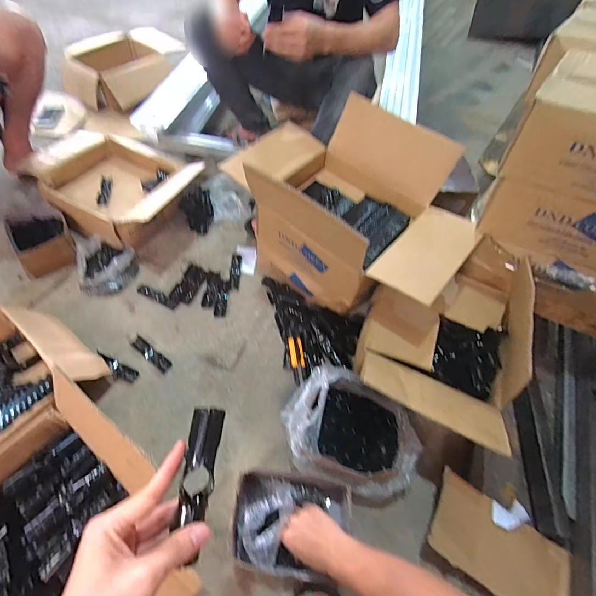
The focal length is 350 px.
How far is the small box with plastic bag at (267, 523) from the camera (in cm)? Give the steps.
Opposite edges: (232, 525), (346, 525)
Real size ≈ 20.6 cm
Size in pixels = 346 - 232 = 114 px
Distance = focal length × real size / size in pixels = 350 × 20.6 / 114 = 63.2 cm
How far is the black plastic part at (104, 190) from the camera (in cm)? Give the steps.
Opposite edges: (109, 176), (101, 206)
Real size ≈ 9.5 cm
Size in pixels = √((109 - 101)² + (206 - 176)²) = 31 px
Distance = focal length × real size / size in pixels = 350 × 9.5 / 31 = 107.3 cm
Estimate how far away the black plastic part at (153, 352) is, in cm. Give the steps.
Opposite edges: (133, 339), (169, 369)
Real size ≈ 11.8 cm
Size in pixels = √((169 - 133)² + (369 - 339)²) = 47 px
Distance = focal length × real size / size in pixels = 350 × 11.8 / 47 = 87.9 cm
